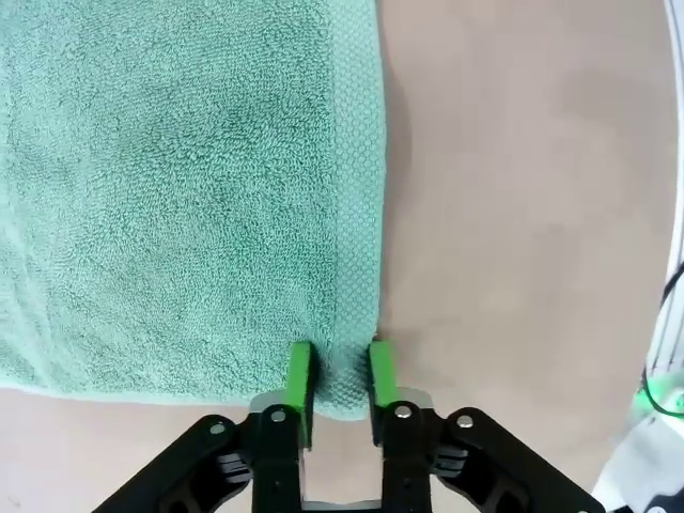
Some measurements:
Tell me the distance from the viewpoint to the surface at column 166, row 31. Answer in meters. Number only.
0.122
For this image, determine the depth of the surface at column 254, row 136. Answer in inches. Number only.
5.4
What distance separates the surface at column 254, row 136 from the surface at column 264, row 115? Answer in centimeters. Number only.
0.8
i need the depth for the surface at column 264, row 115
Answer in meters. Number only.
0.134
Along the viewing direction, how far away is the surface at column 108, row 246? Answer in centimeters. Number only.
14.7
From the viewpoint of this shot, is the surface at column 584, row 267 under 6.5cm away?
No.
